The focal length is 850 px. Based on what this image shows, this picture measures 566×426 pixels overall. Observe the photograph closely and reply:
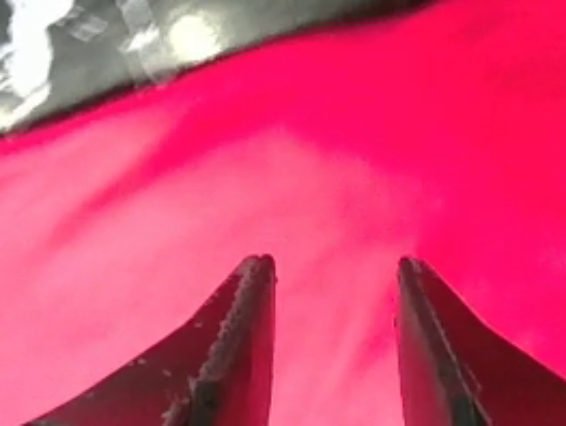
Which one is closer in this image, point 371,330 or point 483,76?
point 483,76

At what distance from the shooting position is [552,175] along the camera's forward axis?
160mm

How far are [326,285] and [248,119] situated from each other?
1.60 inches

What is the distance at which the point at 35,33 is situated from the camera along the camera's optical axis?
16.9cm

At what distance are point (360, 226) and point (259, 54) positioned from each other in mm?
41

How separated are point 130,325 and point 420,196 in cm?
7.6

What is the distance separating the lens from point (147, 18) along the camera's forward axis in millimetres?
163

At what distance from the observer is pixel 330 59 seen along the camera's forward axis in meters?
0.158

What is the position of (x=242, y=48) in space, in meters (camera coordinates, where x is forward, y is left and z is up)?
(0.162, 0.008, 0.032)

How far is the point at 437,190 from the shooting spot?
0.167 meters

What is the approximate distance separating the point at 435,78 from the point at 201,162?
0.052 m

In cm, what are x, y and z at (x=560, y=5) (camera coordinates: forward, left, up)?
(14.5, -4.9, 3.7)

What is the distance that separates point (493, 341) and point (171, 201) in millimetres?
96

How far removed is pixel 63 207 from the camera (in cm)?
18.7

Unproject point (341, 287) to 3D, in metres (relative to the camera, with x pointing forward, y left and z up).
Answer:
(0.183, -0.013, -0.016)

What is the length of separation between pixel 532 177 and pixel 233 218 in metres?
0.063

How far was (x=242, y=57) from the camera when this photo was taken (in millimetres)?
163

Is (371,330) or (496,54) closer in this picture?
(496,54)

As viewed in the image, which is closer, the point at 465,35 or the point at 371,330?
the point at 465,35

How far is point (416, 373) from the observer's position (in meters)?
0.108

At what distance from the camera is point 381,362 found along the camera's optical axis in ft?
0.625
